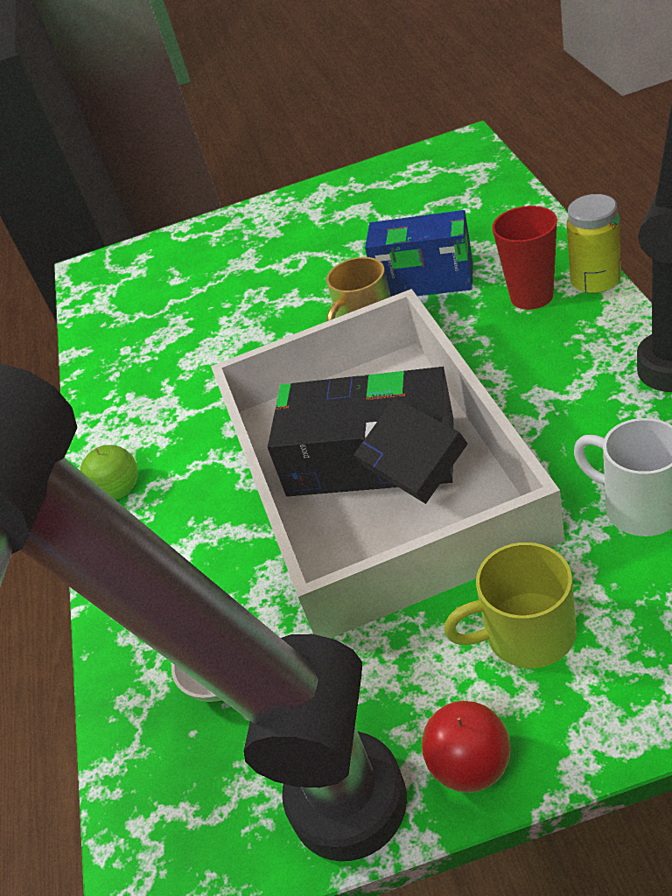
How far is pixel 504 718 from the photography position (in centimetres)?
81.6

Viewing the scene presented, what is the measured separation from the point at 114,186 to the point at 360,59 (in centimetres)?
154.1

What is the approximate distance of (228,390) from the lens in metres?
1.10

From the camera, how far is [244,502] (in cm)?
107.2

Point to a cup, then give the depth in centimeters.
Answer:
[528,255], 113.6 centimeters

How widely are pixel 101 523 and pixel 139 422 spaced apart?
2.229ft

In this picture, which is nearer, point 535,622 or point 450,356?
point 535,622

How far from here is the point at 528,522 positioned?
89.9 cm

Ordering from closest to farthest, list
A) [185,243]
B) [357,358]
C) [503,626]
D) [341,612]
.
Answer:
[503,626] → [341,612] → [357,358] → [185,243]

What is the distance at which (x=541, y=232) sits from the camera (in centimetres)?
118.3

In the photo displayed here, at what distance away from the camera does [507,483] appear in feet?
3.28

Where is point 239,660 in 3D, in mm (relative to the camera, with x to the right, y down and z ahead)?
(-63, 137, 619)

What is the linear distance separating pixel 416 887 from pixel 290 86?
278.0 centimetres

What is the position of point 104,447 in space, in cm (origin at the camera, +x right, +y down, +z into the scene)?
(-26.7, -0.1, 110.3)

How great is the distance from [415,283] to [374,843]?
2.427 feet

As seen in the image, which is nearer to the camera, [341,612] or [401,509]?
[341,612]

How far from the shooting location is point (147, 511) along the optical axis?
3.601 ft

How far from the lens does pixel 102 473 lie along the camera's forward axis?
108.2cm
